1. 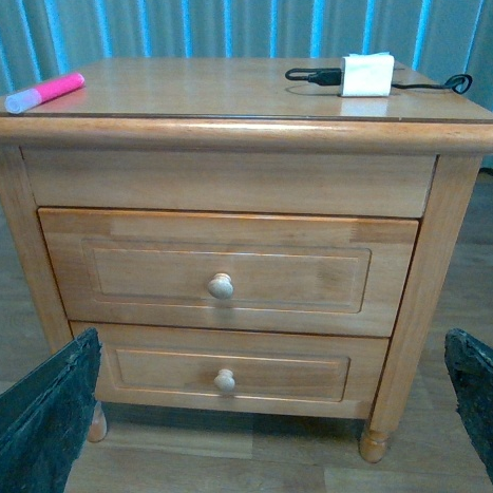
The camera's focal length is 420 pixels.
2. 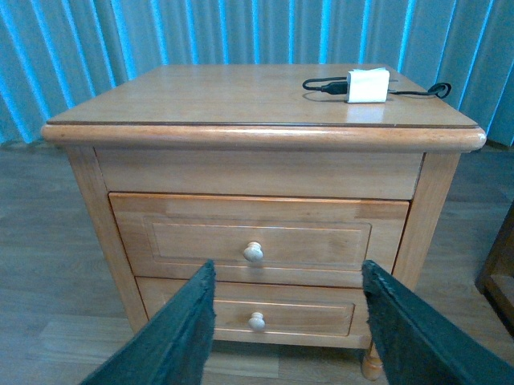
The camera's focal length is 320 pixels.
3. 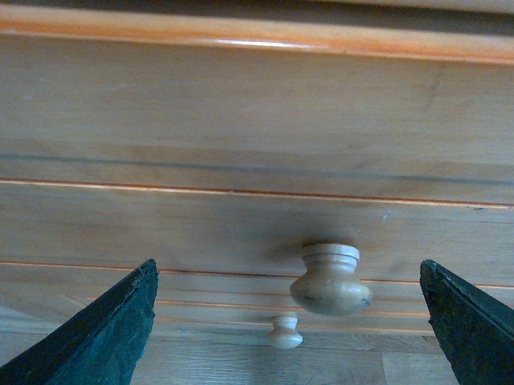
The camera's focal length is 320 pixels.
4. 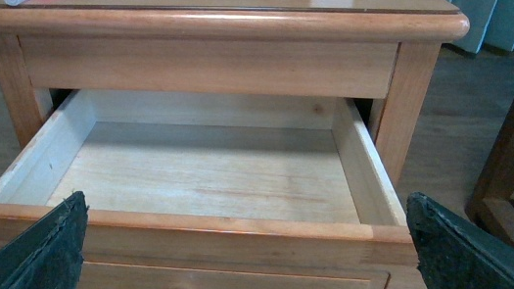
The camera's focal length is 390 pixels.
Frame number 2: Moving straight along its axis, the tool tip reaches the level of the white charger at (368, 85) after 33 cm.
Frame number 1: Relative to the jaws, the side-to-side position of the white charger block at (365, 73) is 12 cm to the right.
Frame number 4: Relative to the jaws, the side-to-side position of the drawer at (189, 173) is 3 cm to the left.
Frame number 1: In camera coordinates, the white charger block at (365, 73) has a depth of 40 cm.
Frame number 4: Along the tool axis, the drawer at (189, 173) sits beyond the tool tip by 28 cm.
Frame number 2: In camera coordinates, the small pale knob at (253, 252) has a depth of 42 cm.
